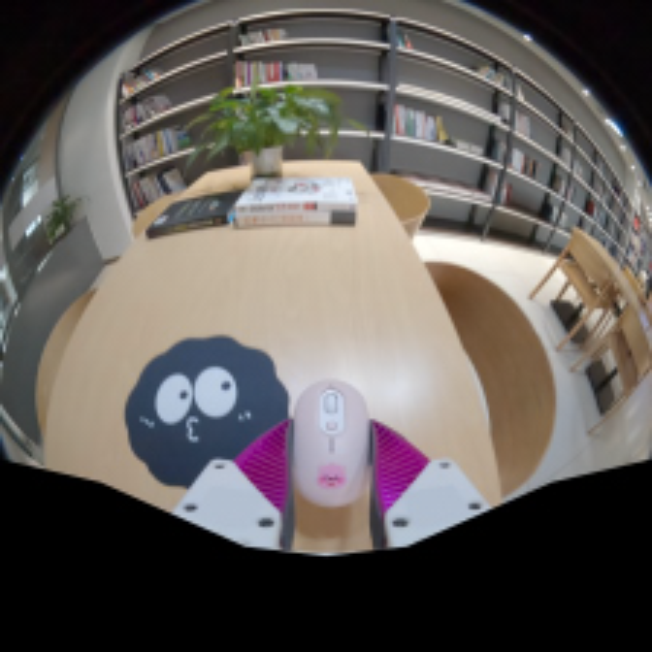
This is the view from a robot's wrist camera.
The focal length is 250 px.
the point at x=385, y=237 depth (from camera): 0.5 m
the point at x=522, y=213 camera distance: 1.8 m
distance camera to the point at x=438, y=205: 2.1 m
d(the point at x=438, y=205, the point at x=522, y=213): 1.0 m
